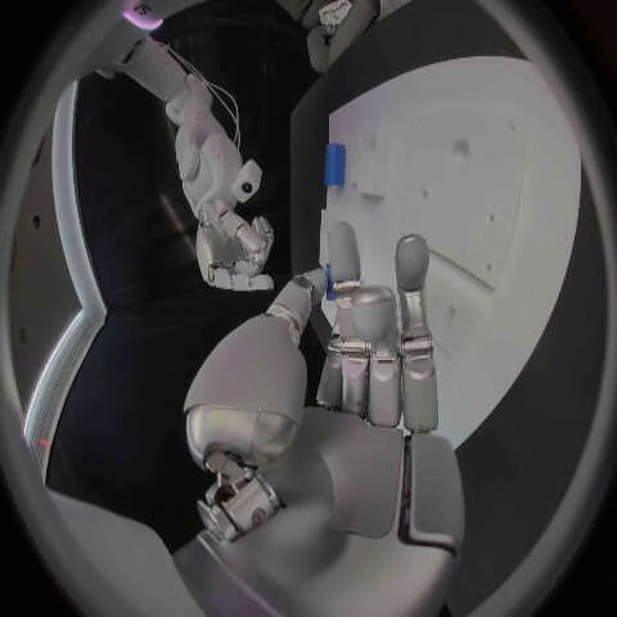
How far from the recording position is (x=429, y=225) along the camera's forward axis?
0.15 metres

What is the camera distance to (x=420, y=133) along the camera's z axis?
123 millimetres

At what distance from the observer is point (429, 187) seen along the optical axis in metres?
0.14

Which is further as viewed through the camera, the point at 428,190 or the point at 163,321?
the point at 163,321

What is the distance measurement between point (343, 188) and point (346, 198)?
0.058 ft

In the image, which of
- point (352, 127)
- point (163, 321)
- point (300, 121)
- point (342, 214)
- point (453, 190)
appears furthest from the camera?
point (163, 321)

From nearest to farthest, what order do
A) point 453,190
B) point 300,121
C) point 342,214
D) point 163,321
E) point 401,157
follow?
point 453,190 → point 401,157 → point 342,214 → point 300,121 → point 163,321

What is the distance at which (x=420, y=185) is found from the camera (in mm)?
145

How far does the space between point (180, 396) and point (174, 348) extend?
0.31 metres

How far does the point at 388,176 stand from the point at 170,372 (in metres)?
1.07

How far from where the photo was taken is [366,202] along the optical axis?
237 millimetres

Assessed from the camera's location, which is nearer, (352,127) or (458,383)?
(458,383)

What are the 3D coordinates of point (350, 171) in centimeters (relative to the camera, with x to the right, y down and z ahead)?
(6.5, -18.5, 25.5)

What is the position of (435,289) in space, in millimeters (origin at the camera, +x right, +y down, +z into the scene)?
(133, -16, 160)

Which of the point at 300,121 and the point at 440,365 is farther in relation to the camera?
the point at 300,121

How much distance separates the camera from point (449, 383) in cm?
15.5

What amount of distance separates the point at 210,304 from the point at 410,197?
1.25 m

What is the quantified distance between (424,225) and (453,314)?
79 mm

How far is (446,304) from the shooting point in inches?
5.82

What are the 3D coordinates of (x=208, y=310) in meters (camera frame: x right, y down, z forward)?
(-0.703, 0.010, 1.073)

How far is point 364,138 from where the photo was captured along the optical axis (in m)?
0.19

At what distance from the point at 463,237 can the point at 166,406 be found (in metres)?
1.00

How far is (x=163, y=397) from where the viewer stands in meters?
0.60
